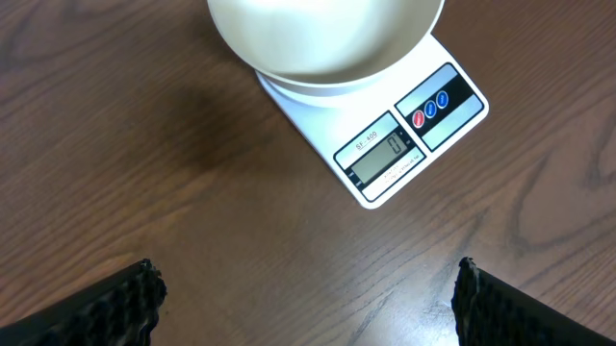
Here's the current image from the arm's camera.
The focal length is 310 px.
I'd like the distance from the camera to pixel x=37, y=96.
32.6 centimeters
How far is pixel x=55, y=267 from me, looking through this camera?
30.2 centimeters
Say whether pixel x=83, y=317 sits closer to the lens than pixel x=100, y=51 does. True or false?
true
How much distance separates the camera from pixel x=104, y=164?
31.3 centimeters
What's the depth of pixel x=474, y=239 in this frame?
28.8 centimeters
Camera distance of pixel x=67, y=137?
31.9 centimeters
